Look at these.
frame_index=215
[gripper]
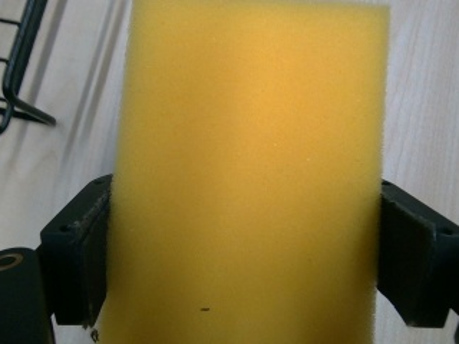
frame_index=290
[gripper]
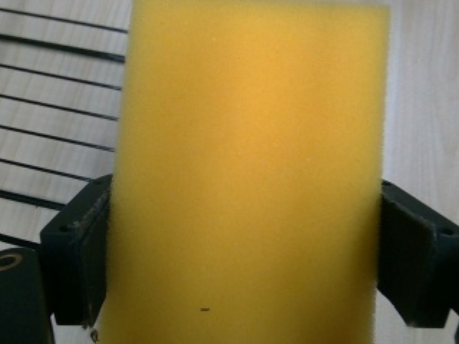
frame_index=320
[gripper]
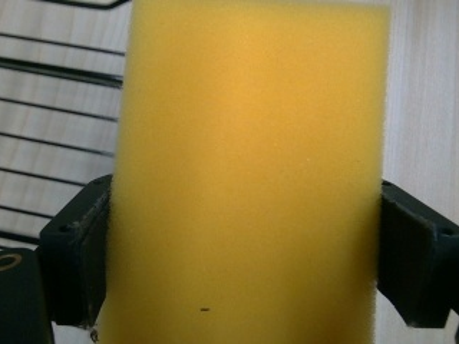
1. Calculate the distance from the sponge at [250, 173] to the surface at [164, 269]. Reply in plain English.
The distance from the sponge at [250, 173] to the surface at [164, 269] is 0.031 m.
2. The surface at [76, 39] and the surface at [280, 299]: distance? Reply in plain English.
The 3D distance between the surface at [76, 39] and the surface at [280, 299] comes to 0.198 m.
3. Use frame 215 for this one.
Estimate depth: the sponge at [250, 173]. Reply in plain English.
The camera sees the sponge at [250, 173] at a depth of 0.073 m.
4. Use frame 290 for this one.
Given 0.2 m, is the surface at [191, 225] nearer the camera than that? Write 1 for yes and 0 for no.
1
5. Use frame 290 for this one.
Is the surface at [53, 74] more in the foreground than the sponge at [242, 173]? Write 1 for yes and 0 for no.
0
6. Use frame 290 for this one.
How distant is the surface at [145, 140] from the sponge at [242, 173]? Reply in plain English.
From the sponge at [242, 173] to the surface at [145, 140] it is 0.024 m.
